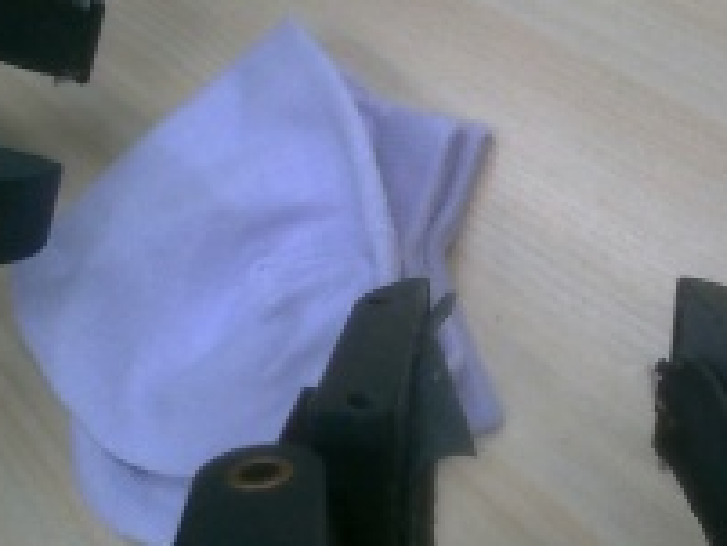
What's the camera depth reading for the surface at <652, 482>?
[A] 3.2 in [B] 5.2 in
[B] 5.2 in
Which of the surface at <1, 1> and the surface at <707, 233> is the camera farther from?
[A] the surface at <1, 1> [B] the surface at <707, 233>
[A] the surface at <1, 1>
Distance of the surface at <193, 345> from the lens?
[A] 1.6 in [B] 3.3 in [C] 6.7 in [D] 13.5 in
[C] 6.7 in
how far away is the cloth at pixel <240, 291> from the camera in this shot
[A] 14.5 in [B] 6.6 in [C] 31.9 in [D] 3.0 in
[B] 6.6 in
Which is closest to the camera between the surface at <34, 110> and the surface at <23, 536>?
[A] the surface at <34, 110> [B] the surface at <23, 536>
[B] the surface at <23, 536>
